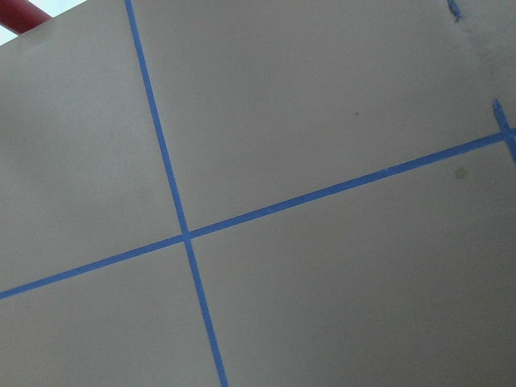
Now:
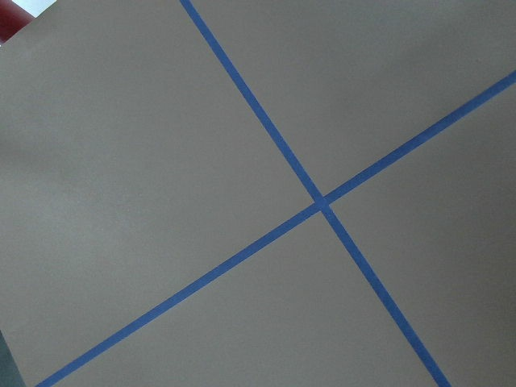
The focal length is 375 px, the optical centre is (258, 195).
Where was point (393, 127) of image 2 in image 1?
[252, 196]
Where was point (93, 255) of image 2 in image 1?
[27, 222]
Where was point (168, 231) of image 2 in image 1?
[79, 222]
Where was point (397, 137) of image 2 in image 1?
[252, 205]
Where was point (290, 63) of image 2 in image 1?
[198, 122]
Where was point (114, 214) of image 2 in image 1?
[49, 197]
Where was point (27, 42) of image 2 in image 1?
[26, 45]
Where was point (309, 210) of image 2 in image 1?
[175, 239]
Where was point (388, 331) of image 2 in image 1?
[199, 345]
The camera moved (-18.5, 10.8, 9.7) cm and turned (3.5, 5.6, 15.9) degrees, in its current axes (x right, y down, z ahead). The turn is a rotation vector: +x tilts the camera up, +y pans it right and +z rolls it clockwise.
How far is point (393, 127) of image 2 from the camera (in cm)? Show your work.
In image 1: (252, 196)
Lens distortion: small
Corrected for the turn = (252, 196) rotated by (-3.5, -5.6, -15.9) degrees = (219, 225)
Parallax in x = 219 - 393 = -174 px
Pixels from centre = 219 - 258 = -39 px
Depth = (focal length × move right - pixels from centre × move ahead) / parallax = (375 × (-18.5) - (-39) × 9.7) / (-174) = (-6937.5 - (-378.3)) / (-174) = -6559.2 / (-174) = 37.7 cm
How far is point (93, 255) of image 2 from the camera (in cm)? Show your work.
In image 1: (27, 222)
Lens distortion: small
Corrected for the turn = (27, 222) rotated by (-3.5, -5.6, -15.9) degrees = (-8, 320)
Parallax in x = -8 - 93 = -101 px
Pixels from centre = -8 - 258 = -266 px
Depth = (focal length × move right - pixels from centre × move ahead) / parallax = (375 × (-18.5) - (-266) × 9.7) / (-101) = (-6937.5 - (-2580.2)) / (-101) = -4357.3 / (-101) = 43.1 cm
